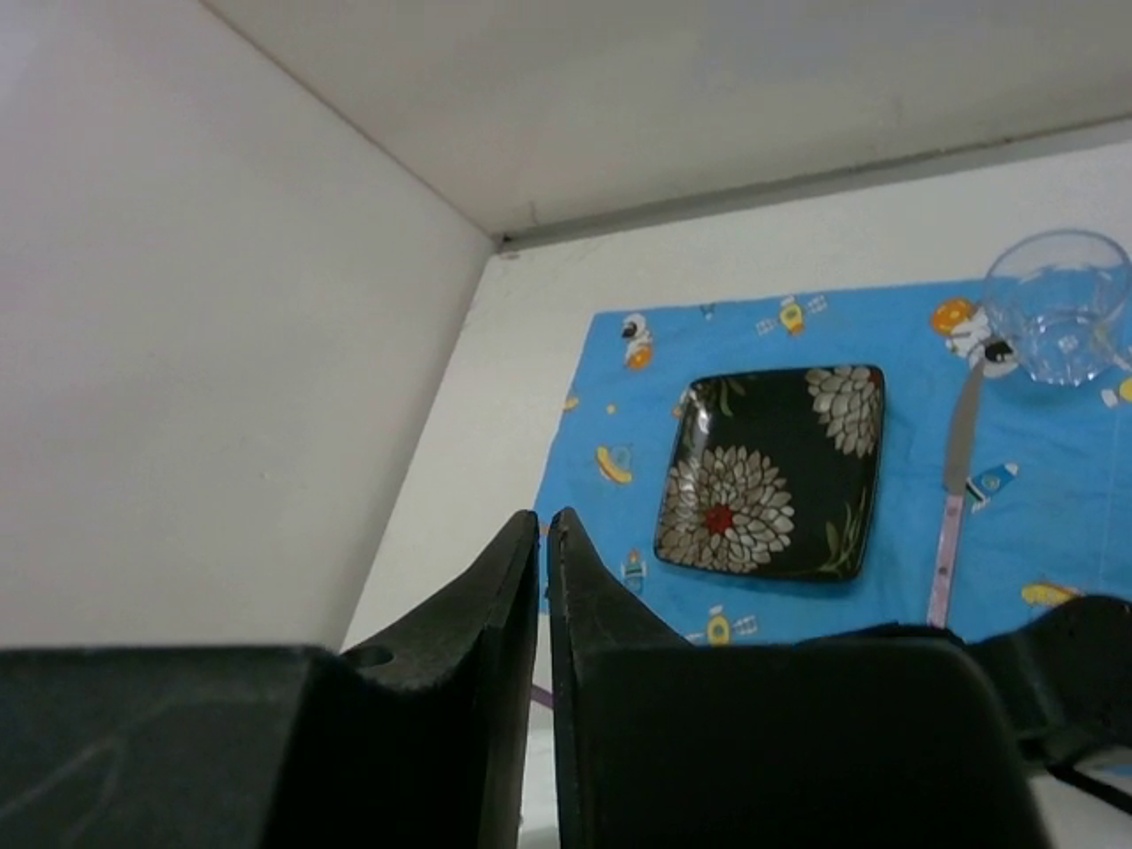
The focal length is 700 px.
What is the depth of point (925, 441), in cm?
55.3
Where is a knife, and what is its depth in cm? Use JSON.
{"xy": [961, 437], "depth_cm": 53.7}
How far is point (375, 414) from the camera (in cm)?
96.2
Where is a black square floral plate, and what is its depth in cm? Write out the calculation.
Position in the image: (775, 455)
Edge pixels: (758, 575), (782, 371)
Apparent size = √((782 − 758)² + (575 − 371)²) = 205 px
Physical size ≈ 18.7 cm
Distance from the camera = focal length × physical size ÷ apparent size = 700 × 18.7 ÷ 205 = 63.9 cm
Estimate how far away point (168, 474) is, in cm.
77.6
